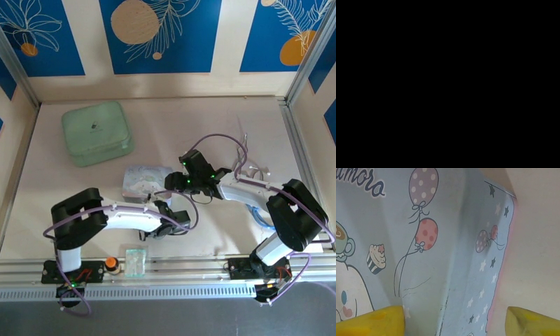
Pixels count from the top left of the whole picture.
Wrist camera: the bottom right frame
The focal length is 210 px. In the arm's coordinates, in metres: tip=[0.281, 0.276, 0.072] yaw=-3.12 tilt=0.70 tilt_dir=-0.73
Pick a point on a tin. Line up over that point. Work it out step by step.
Tin: at (433, 193)
Spot straight below the gripper: (455, 316)
Gap right in the picture ~ -0.001 m
Gap up in the picture ~ 0.051 m
Picture right, in the arm's axes = (cos(yaw), sin(yaw)) = (cos(-3.12), sin(-3.12)) = (-1.000, -0.022)
Picture up, in the arm's axes = (-sin(yaw), cos(yaw)) = (0.022, -1.000)
Move = gap right * picture right + gap up * picture up = -0.001 * (-1.000, -0.022) + 0.051 * (0.022, -1.000) = (0.002, -0.051) m
New position = tip + move = (0.281, 0.276) + (0.002, -0.051) = (0.283, 0.225) m
Length of the move = sqrt(0.002**2 + (-0.051)**2) = 0.051 m
Already lined up (within 0.02 m)? 0.051 >= 0.02, so no
